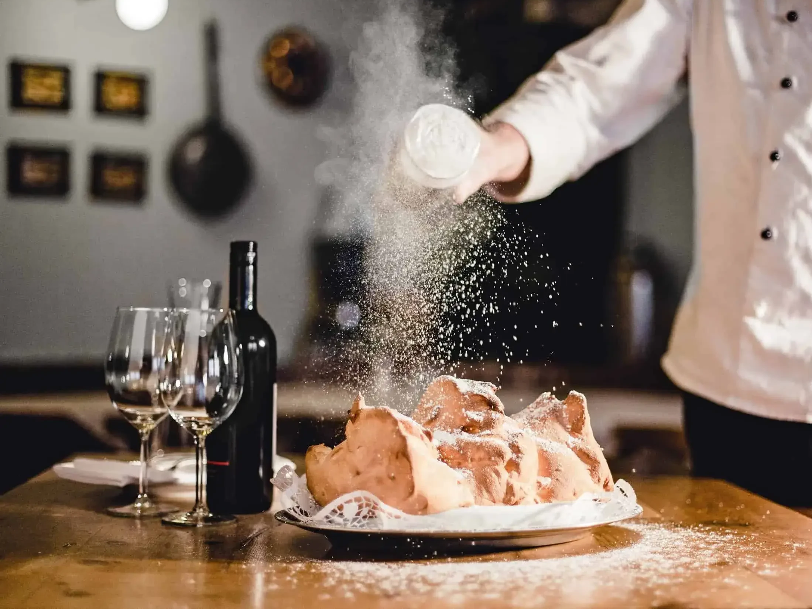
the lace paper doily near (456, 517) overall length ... 0.33 m.
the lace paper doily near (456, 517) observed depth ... 1.36 m.
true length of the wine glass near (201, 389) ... 0.22 m.
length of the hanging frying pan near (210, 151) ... 0.44 m.
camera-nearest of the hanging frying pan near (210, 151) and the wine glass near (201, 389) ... The wine glass.
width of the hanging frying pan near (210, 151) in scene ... 0.17 m.
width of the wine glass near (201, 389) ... 0.08 m.
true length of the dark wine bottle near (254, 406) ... 0.29 m.
